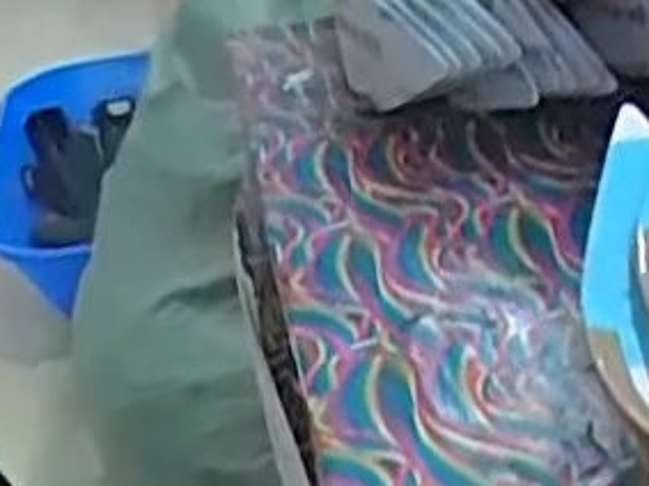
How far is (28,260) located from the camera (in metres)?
1.818

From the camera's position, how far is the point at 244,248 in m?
0.834

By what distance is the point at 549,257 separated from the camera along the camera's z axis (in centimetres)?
62.7

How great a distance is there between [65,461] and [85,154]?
0.786 meters

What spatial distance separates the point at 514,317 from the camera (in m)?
0.594

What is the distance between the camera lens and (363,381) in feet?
1.844

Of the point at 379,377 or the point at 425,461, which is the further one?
the point at 379,377

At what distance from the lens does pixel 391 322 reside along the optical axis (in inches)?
23.70

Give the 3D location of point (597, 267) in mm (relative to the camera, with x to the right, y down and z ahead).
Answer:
(101, 9, 514)

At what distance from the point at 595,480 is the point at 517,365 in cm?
7.5

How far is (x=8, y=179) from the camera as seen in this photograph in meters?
2.359

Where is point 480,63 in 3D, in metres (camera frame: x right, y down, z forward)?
(0.076, -0.088, 0.680)

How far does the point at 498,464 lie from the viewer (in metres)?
0.512

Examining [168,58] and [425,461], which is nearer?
[425,461]

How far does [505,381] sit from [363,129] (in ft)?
0.842

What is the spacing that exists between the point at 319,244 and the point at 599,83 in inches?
6.68

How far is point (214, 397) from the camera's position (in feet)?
4.214

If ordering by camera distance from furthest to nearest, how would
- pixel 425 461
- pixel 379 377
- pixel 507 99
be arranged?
pixel 507 99 → pixel 379 377 → pixel 425 461

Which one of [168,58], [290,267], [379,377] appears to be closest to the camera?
[379,377]

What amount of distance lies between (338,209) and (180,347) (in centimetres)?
67.3

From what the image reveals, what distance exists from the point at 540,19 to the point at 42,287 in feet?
3.933

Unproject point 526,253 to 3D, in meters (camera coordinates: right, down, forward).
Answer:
(0.092, 0.005, 0.634)
